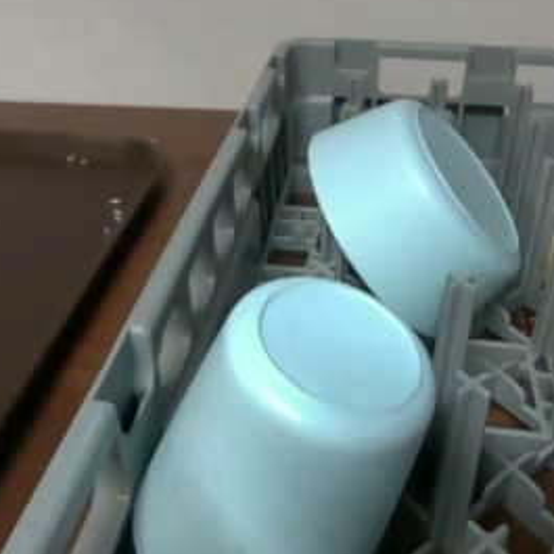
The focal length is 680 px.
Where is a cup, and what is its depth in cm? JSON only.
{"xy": [289, 444], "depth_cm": 15.6}
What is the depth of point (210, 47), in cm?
60.2
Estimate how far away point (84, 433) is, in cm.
18.4
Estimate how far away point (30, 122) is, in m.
0.61
